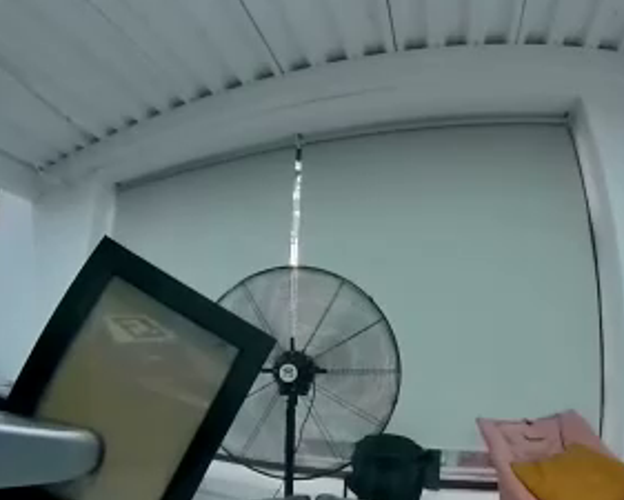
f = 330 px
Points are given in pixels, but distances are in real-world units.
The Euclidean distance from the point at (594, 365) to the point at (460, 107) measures 1.65 m.
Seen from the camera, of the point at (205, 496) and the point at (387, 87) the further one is the point at (387, 87).
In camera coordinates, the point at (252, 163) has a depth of 2.38 m.
